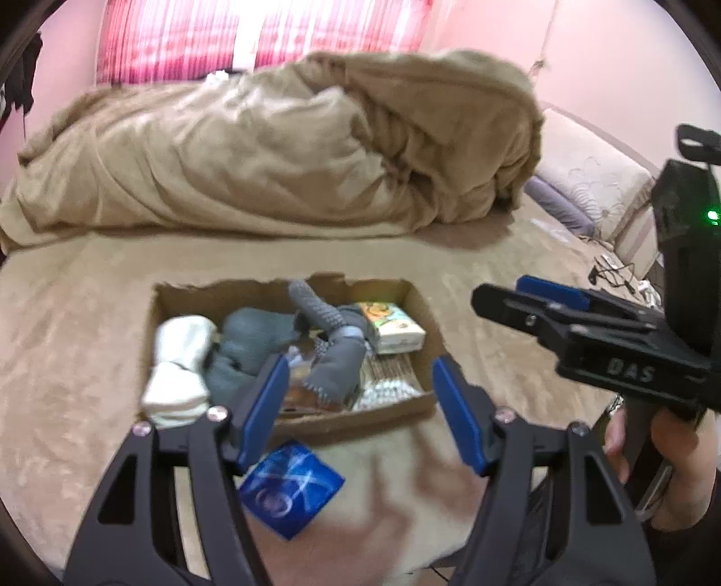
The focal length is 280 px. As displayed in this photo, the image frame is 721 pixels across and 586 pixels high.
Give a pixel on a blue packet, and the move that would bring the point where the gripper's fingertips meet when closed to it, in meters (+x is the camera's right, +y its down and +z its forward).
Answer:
(291, 489), offset (-0.049, 0.111, 0.031)

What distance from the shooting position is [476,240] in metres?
0.551

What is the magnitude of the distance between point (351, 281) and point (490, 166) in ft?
1.135

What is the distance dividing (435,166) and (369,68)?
20.8 centimetres

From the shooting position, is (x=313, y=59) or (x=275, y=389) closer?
(x=275, y=389)

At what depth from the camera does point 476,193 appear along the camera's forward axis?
545mm

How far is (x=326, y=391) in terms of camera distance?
6.71 inches

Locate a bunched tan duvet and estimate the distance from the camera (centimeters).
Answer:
[280, 149], 33.5 centimeters

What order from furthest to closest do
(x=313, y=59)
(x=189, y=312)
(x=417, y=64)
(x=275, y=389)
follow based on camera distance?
(x=313, y=59) → (x=417, y=64) → (x=189, y=312) → (x=275, y=389)

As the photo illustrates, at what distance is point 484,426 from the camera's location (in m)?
0.074

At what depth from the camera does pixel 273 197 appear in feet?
1.179

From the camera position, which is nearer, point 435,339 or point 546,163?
point 435,339

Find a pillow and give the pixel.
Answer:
[590,180]

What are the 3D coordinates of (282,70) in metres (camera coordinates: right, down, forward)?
(-0.161, -0.470, 0.433)

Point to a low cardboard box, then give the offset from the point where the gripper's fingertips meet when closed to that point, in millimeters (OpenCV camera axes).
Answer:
(424, 316), offset (65, -11, 135)

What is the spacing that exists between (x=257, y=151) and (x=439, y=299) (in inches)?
13.13

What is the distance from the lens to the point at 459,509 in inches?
7.43

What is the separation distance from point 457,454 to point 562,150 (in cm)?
144.0

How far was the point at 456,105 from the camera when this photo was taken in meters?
0.313

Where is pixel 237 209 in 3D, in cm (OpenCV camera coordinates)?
(-17.3, -11.8, 35.8)

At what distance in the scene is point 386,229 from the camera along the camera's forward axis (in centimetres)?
47.0
